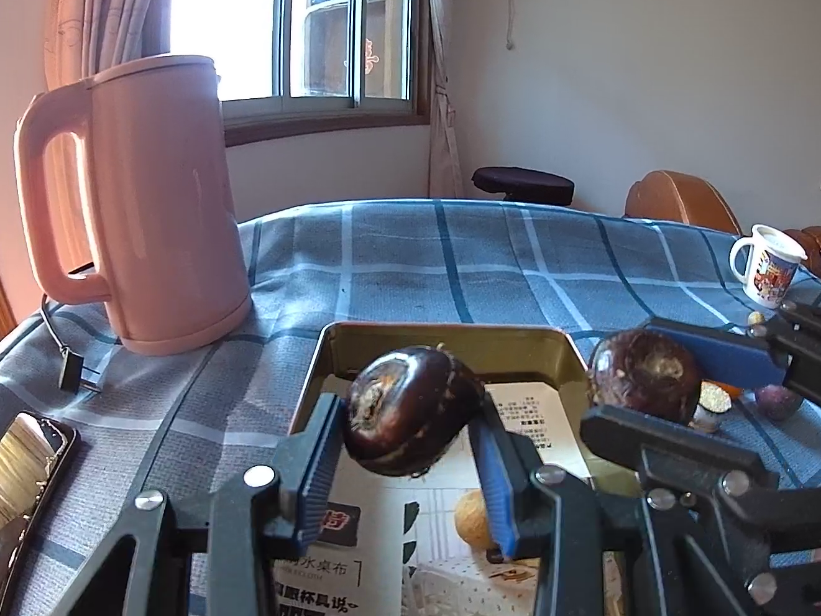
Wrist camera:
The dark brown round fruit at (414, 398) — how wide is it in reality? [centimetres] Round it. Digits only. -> 4
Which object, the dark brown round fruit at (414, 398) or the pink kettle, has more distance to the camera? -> pink kettle
